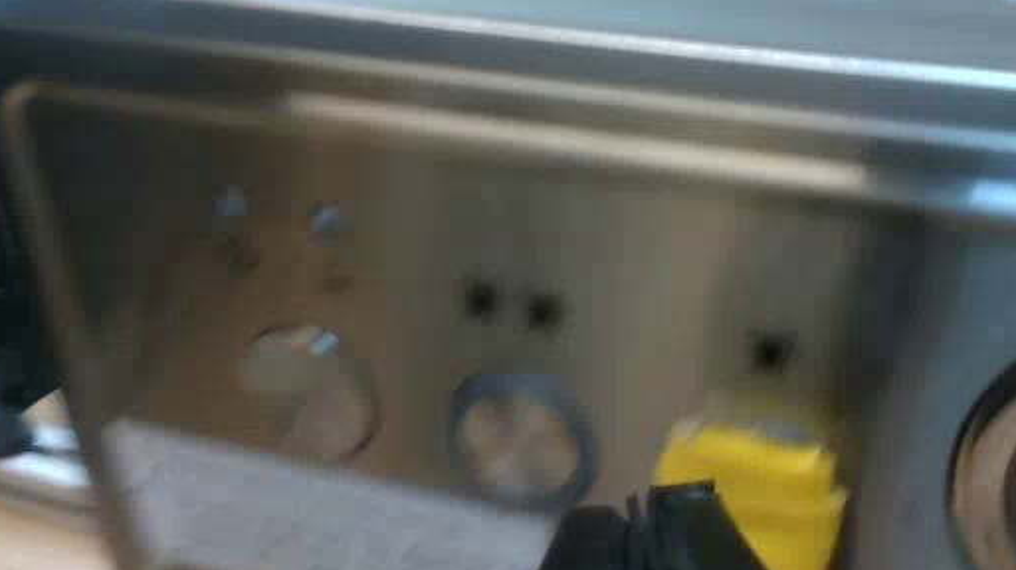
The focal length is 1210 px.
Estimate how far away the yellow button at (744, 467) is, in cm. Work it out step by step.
Actual size ≈ 2.2 cm
Edge pixels: (694, 423), (836, 549)
Size in pixels = √((836 - 694)² + (549 - 423)²) = 190 px
Distance from the camera = focal length · actual size / size in pixels = 1210 · 2.2 / 190 = 14.0 cm
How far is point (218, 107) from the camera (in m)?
0.139
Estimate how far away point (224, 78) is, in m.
0.137
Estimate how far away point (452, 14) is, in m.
0.128
